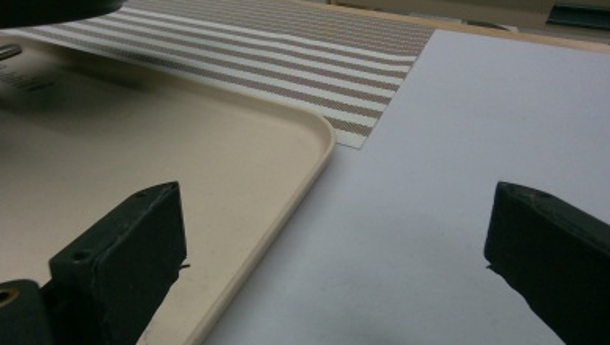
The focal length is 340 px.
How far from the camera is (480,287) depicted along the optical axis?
0.14m

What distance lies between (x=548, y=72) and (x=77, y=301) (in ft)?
1.18

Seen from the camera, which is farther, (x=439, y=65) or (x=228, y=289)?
(x=439, y=65)

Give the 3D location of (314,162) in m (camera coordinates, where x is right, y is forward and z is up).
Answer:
(0.006, 0.203, 0.006)

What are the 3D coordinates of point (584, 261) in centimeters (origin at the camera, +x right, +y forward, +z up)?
(5.3, 6.5, -1.7)

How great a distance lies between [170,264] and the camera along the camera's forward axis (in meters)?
0.09

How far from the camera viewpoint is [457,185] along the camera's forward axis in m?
0.19

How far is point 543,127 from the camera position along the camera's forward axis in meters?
0.23

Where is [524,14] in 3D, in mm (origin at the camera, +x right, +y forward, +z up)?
(755, 1168, 542)

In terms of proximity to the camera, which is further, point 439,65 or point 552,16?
point 552,16

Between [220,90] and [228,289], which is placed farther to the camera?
[220,90]

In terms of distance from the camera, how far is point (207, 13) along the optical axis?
1.372 feet

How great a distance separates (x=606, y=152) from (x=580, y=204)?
0.201 ft

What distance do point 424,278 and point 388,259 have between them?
17mm

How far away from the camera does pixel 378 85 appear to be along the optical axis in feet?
0.91

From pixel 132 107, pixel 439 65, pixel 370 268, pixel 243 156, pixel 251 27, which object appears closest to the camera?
pixel 370 268

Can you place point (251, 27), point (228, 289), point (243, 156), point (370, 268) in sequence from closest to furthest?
point (228, 289) < point (370, 268) < point (243, 156) < point (251, 27)

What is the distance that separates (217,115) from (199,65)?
3.67 inches

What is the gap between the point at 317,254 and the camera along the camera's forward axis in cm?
15.7

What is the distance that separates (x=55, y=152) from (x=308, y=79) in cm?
18.8

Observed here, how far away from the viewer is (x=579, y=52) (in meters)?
0.33

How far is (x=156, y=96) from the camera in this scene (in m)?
0.26

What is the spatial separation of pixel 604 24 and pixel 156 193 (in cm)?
148.9
